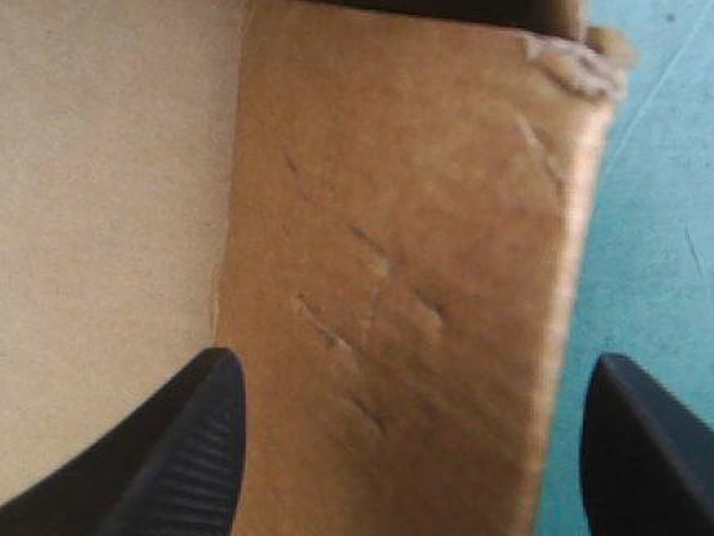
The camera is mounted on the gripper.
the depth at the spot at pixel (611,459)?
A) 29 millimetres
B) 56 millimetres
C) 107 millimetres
C)
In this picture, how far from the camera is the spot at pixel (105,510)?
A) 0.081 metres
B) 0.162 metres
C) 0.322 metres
A)
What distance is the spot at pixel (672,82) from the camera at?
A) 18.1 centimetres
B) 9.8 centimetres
A)
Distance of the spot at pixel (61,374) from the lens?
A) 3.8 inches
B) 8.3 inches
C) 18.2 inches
B)
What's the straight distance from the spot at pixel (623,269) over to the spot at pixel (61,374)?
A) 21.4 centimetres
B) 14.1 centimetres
B)
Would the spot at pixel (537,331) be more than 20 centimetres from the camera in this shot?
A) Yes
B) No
B)
